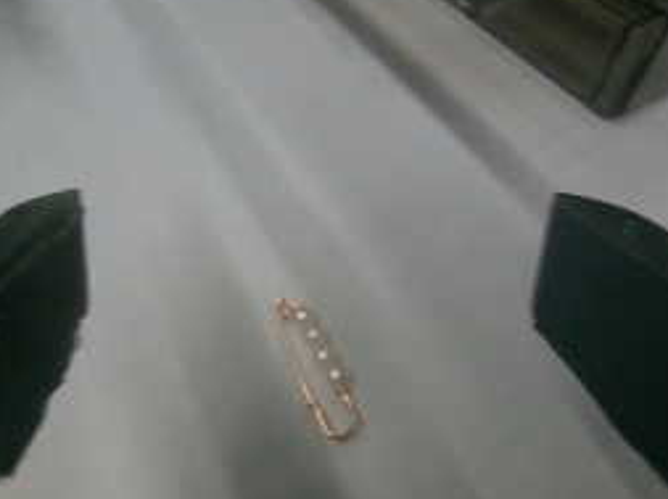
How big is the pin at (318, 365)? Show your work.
True size ~ 3.7 cm
Opposite edges: (292, 299), (348, 439)
Apparent size = sqrt((348 - 292)**2 + (439 - 299)**2) = 151 px
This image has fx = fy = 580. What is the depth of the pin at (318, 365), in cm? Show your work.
Depth = focal length * true size / apparent size = 580 * 3.7 / 151 = 14.2 cm
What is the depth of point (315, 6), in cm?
23.0
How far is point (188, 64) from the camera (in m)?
0.217
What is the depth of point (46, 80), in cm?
22.0
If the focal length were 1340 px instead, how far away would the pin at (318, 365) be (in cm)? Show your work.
Depth = focal length * true size / apparent size = 1340 * 3.7 / 151 = 32.8 cm
